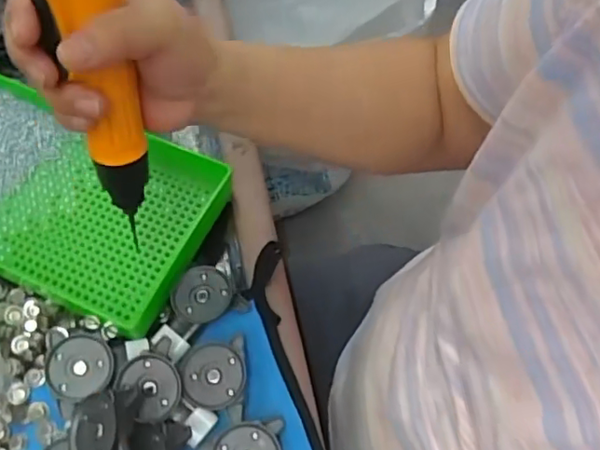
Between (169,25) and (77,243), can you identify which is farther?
(77,243)

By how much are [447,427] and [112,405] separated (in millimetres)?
197

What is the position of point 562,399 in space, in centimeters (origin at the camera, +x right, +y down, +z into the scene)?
(11.6, 7.8, 26.1)

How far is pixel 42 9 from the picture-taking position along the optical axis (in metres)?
0.241

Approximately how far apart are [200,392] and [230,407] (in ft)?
0.071

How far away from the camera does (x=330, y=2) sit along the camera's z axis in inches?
33.18

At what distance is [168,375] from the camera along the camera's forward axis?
1.186 feet

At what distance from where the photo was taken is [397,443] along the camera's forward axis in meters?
0.358

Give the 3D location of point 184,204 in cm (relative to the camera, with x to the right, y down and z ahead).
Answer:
(-9.3, -1.6, 45.5)

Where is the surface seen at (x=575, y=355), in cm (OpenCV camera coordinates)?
(12.1, 5.8, 25.9)

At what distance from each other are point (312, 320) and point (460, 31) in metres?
0.300

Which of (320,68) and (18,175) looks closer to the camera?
(320,68)

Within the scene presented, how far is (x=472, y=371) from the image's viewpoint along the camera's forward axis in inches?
12.44

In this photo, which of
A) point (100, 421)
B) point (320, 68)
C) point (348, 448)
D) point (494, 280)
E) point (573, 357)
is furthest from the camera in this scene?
point (348, 448)

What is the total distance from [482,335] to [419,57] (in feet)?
0.678

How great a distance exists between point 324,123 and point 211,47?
9.7 cm

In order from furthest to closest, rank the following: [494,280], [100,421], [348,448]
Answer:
[348,448] → [100,421] → [494,280]

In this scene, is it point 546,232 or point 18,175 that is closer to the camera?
point 546,232

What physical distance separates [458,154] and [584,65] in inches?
6.33

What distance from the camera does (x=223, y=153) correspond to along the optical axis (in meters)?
0.445

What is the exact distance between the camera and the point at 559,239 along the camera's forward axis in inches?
10.58

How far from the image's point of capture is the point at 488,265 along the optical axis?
0.997 ft

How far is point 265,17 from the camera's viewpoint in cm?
84.4
